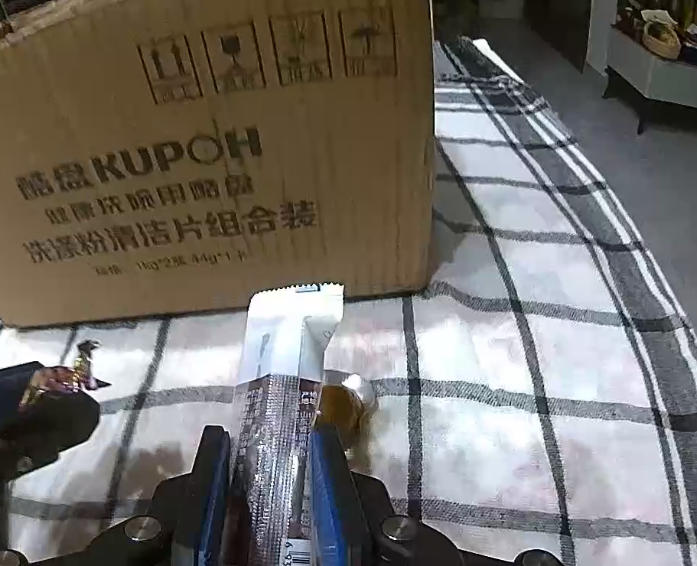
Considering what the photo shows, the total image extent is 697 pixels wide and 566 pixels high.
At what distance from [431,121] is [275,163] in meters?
0.059

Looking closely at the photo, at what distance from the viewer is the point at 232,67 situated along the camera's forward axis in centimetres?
13.9

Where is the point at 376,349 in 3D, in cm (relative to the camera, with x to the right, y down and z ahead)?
(1.3, 3.0, 21.0)

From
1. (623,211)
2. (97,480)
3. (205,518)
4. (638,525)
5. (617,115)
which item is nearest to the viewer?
(205,518)

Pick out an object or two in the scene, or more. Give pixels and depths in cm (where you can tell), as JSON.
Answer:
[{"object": "brown cardboard box marked KUPOH", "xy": [184, 144], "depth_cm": 15.7}, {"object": "clear-wrapped amber sweet", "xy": [342, 401]}]

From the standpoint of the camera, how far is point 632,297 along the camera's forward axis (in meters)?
0.220

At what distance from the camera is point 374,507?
0.279ft

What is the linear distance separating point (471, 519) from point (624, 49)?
7.616 feet

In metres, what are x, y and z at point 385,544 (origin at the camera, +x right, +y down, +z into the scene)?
(0.008, 0.045, 0.073)

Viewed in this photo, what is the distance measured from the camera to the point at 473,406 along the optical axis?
188mm

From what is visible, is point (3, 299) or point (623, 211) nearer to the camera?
point (3, 299)

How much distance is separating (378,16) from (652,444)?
0.197 m

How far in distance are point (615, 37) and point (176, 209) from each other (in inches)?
93.89

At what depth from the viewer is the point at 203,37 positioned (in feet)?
0.426

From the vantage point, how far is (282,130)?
0.158 metres

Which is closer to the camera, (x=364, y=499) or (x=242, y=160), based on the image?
(x=364, y=499)

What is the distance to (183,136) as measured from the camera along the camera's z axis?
0.155 m

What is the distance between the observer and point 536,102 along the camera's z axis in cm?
36.2
